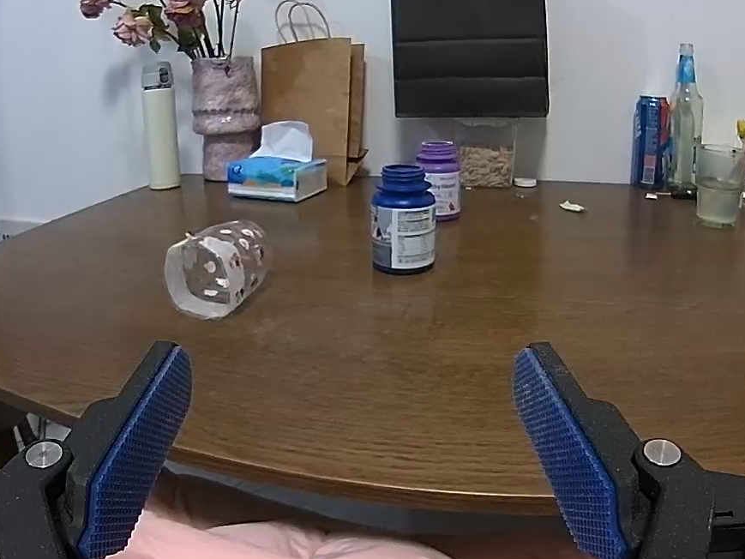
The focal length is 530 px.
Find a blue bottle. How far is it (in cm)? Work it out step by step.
Pixel: (404, 221)
Edge pixels: (370, 219), (435, 219)
Size in pixels = 435 - 370 = 65 px
True size ~ 6.2 cm
Distance = focal length * true size / size in pixels = 530 * 6.2 / 65 = 50.6 cm
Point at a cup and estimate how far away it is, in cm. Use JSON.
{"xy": [217, 268], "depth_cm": 40.5}
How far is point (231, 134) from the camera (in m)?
0.974
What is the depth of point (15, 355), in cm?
33.9
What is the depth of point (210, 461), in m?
0.251
